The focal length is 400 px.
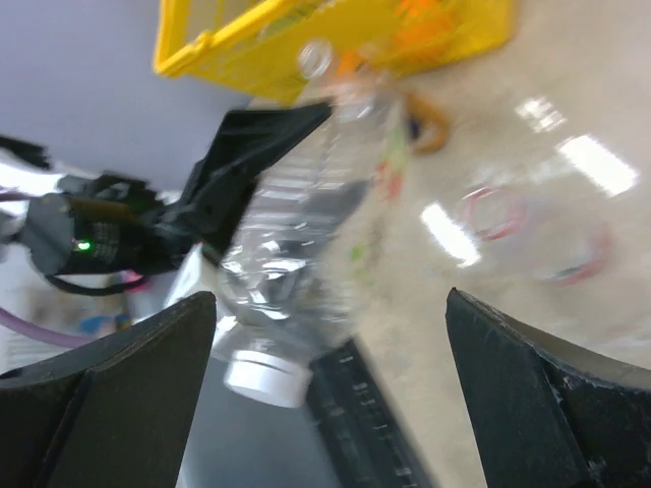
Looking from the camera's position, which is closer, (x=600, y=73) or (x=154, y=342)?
(x=154, y=342)

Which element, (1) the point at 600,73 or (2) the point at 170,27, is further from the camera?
(2) the point at 170,27

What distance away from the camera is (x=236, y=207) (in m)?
0.258

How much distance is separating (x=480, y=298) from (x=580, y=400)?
39.7cm

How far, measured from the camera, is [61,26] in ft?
2.051

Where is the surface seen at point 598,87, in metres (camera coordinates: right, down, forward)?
(0.262, -0.160, 0.391)

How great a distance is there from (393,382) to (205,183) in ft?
1.206

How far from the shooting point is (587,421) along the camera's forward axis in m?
0.066

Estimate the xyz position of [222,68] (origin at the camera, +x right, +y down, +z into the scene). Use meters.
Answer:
(-0.153, -0.250, 0.546)

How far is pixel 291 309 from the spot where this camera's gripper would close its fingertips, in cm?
6.1

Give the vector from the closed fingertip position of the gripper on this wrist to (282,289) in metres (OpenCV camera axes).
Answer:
(-0.025, 0.002, 0.059)

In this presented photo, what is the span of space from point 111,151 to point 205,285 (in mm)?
720

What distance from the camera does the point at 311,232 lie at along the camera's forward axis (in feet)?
0.718

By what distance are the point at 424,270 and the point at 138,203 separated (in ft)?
1.076

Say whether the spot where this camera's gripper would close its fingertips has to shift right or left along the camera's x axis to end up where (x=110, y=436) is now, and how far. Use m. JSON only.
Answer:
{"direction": "left", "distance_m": 0.043}

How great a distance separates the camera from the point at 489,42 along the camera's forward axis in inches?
17.63

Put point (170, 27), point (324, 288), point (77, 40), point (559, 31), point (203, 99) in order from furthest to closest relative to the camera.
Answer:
point (203, 99) → point (77, 40) → point (170, 27) → point (559, 31) → point (324, 288)

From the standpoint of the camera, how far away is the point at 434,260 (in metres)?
0.491

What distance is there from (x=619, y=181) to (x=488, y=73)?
197 mm

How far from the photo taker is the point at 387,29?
433 mm

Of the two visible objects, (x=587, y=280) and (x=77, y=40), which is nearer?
(x=587, y=280)

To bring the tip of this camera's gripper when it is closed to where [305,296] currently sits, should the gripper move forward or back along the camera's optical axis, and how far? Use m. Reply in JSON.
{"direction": "forward", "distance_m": 0.057}

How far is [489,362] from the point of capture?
0.107 meters

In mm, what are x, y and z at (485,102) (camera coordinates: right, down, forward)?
(180, -175, 470)

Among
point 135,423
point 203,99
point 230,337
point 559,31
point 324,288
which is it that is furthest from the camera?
point 203,99

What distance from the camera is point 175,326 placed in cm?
11.1

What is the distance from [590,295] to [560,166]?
0.435 feet
